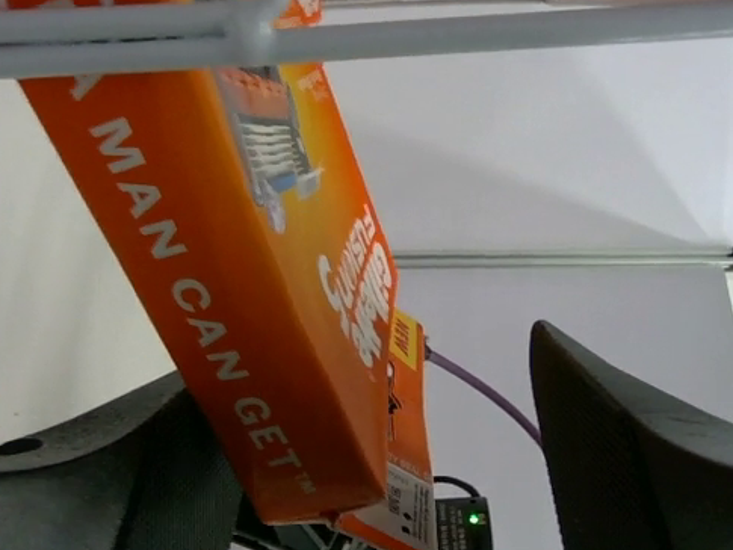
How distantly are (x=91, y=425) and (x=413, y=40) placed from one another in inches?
2.72

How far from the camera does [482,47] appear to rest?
68 millimetres

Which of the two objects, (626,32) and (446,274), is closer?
(626,32)

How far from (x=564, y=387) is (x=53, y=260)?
0.531 meters

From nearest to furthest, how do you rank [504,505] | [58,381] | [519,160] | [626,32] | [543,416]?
1. [626,32]
2. [543,416]
3. [58,381]
4. [519,160]
5. [504,505]

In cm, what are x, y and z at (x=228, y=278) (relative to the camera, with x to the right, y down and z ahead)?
(-2.0, 0.1, 8.9)

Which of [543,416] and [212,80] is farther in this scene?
[543,416]

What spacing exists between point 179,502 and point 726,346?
1.182m

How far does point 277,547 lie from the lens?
28.0cm

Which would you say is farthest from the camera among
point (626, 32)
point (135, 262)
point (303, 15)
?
point (303, 15)

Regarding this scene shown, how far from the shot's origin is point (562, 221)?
40.17 inches

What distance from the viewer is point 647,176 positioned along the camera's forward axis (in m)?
0.874

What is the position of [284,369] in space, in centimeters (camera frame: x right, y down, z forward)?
(-1.3, 1.5, 9.7)

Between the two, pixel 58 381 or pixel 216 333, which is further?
pixel 58 381

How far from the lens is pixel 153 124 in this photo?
0.256 feet

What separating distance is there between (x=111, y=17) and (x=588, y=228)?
1.066 metres

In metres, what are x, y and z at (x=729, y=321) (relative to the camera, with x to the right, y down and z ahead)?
(0.679, 0.087, 1.068)

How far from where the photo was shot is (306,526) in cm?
25.8

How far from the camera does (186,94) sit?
77mm

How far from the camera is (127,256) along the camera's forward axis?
0.088m

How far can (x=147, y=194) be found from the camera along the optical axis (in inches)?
3.25

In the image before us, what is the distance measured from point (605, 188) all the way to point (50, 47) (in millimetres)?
942
